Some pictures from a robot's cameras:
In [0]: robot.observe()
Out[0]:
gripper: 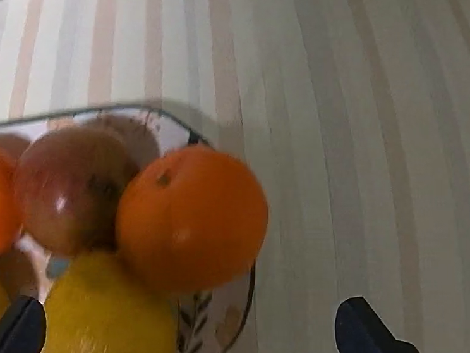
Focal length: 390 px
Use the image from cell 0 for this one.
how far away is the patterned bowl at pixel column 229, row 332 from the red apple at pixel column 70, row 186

9.6 cm

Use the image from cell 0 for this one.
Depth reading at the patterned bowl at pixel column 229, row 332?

17.0 cm

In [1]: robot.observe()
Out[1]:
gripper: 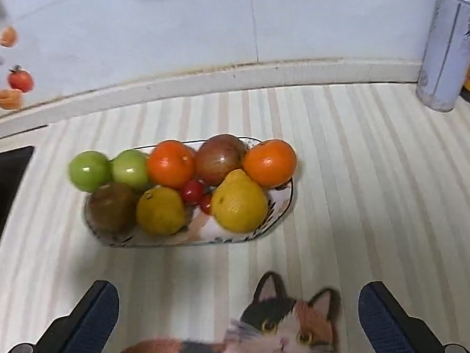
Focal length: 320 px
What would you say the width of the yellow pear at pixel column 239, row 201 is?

6.2 cm

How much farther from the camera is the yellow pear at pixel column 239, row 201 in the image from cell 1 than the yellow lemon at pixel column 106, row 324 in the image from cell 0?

19.7 cm

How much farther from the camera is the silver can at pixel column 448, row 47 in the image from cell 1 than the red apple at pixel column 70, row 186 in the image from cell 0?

21.5 cm

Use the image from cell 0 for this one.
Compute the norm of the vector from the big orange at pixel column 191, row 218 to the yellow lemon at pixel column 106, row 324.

5.3 cm

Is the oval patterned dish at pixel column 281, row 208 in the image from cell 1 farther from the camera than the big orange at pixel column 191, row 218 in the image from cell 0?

Yes

